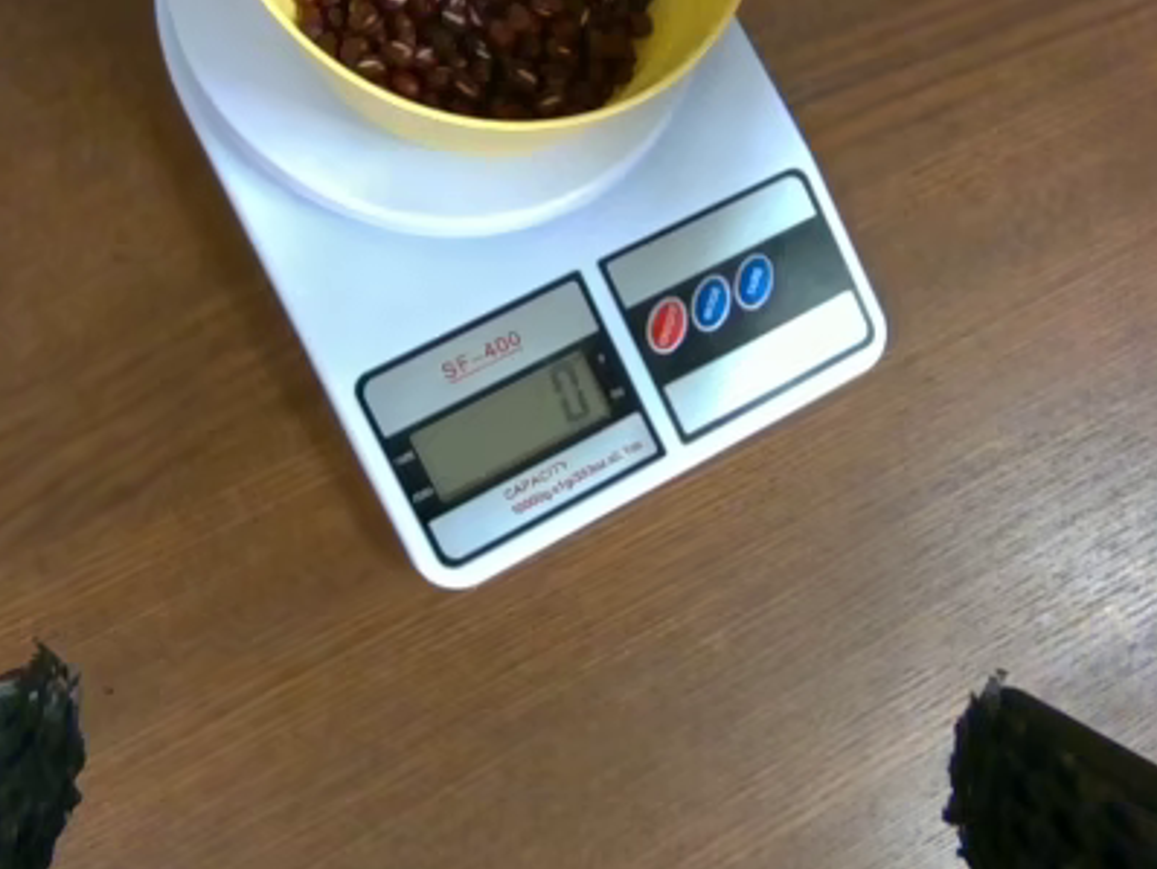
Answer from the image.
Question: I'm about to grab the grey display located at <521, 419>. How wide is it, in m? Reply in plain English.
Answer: The width of the grey display located at <521, 419> is 0.019 m.

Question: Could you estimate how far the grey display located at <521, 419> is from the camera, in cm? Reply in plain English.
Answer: Relative to the camera, the grey display located at <521, 419> sits at a depth of 25.2 cm.

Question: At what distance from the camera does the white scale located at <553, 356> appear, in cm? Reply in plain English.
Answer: The depth of the white scale located at <553, 356> is 25.4 cm.

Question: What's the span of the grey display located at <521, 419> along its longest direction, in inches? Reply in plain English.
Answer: The overall length of the grey display located at <521, 419> works out to 2.0 in.

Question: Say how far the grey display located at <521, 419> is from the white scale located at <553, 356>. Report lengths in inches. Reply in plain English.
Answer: The white scale located at <553, 356> lies at a distance from the grey display located at <521, 419> of about 0.8 in.

